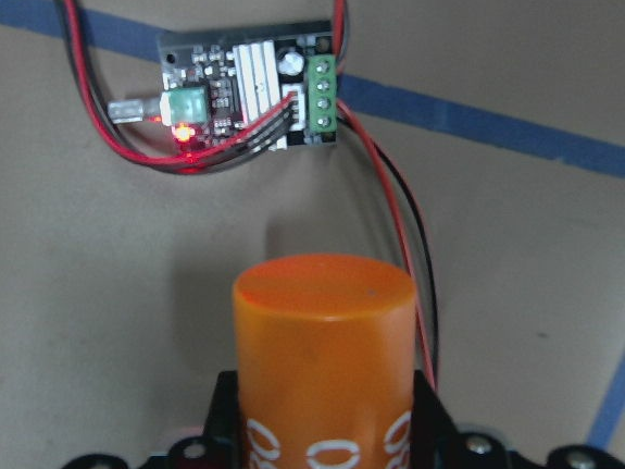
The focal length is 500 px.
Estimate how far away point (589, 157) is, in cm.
18.5
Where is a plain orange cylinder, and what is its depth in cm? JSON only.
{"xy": [324, 320], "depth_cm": 11.5}
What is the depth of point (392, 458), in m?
0.13
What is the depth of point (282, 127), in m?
0.17
